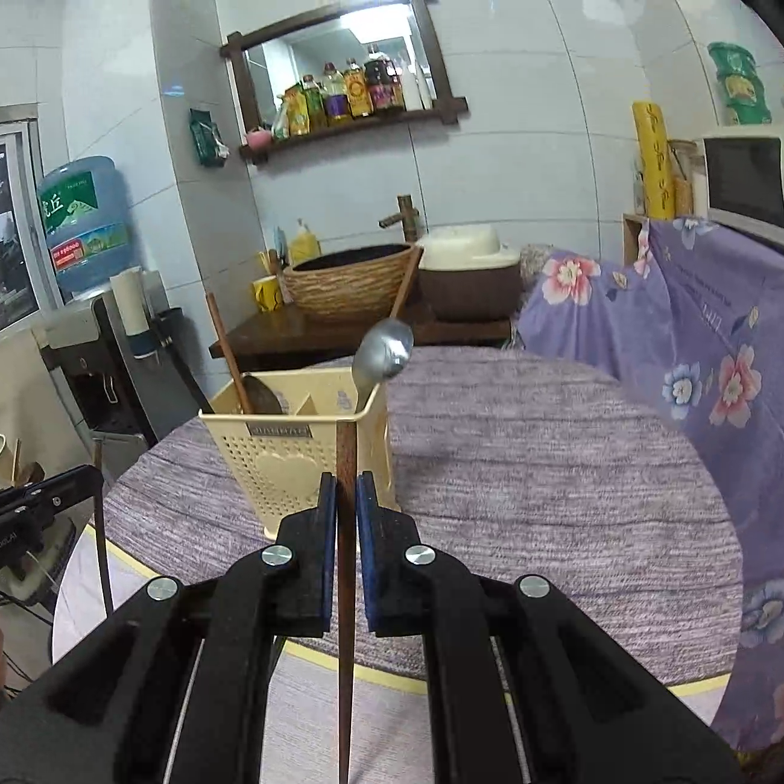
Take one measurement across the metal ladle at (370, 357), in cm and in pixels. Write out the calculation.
True size ~ 3.4 cm
Endpoints: (359, 346), (391, 378)
Size in the image = sqrt((391 - 359)**2 + (378 - 346)**2) = 45 px
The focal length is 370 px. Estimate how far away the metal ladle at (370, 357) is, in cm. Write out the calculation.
Distance = focal length * true size / size in the image = 370 * 3.4 / 45 = 28.0 cm
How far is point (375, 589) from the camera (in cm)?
7.1
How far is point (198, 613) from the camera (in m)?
0.064
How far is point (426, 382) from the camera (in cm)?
56.4
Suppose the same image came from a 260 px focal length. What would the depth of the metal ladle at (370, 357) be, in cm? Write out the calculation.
Distance = focal length * true size / size in the image = 260 * 3.4 / 45 = 19.6 cm
